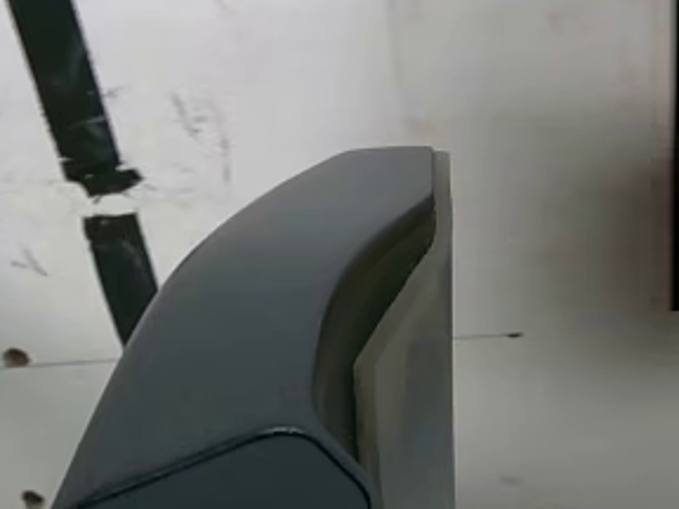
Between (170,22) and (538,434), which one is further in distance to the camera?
(538,434)

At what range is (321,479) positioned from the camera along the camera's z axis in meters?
0.072

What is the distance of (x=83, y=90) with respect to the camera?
0.290m

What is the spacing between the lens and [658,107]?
0.271m

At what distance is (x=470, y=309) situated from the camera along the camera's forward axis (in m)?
0.311

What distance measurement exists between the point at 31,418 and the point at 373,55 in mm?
192

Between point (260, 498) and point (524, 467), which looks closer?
point (260, 498)

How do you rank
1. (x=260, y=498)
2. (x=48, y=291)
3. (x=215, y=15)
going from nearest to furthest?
1. (x=260, y=498)
2. (x=215, y=15)
3. (x=48, y=291)

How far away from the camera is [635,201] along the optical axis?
28.5cm

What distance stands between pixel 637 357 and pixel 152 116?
180 mm

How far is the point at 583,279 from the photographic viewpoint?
0.300 m

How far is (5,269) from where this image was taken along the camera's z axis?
0.325 metres

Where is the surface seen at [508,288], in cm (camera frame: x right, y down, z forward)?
(5.7, 1.2, 30.6)

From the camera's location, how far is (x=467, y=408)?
1.078 feet

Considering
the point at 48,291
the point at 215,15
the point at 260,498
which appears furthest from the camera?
the point at 48,291

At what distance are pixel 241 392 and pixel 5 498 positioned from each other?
0.332 metres

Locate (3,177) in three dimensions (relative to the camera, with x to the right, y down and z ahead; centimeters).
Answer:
(-10.8, -2.5, 30.8)

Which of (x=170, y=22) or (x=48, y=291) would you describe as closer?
(x=170, y=22)

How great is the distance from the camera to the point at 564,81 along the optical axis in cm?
27.2

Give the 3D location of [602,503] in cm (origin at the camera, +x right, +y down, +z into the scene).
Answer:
(10.0, 9.5, 34.2)

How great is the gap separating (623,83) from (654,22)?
2.0 centimetres

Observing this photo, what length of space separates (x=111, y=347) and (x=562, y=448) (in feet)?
0.549

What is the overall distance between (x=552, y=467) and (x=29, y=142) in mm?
215
